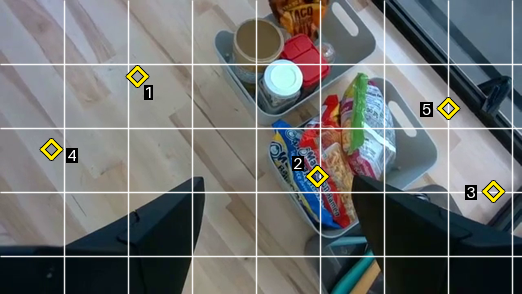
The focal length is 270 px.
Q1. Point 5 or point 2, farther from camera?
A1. That would be point 5.

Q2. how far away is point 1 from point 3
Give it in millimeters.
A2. Close to 587 millimeters.

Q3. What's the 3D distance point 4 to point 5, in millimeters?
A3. Straight line: 616 millimeters.

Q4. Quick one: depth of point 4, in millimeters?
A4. It's about 367 millimeters away.

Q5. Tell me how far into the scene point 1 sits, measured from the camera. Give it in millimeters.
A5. 399 millimeters from the camera.

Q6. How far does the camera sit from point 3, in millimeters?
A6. 419 millimeters.

